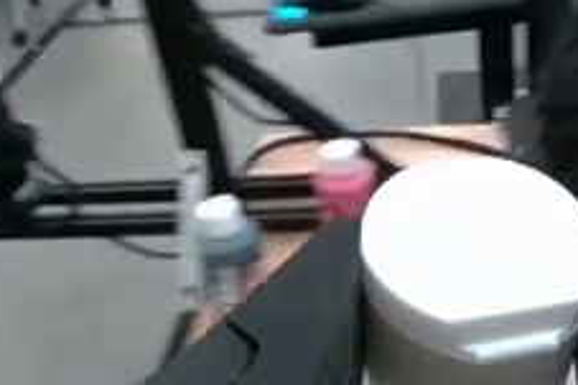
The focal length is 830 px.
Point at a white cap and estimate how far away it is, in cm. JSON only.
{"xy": [477, 228], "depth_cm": 9.5}
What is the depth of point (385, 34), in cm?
113.1
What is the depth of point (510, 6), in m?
1.117
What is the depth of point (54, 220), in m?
0.893
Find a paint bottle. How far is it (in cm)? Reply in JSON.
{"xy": [222, 225], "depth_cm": 63.9}
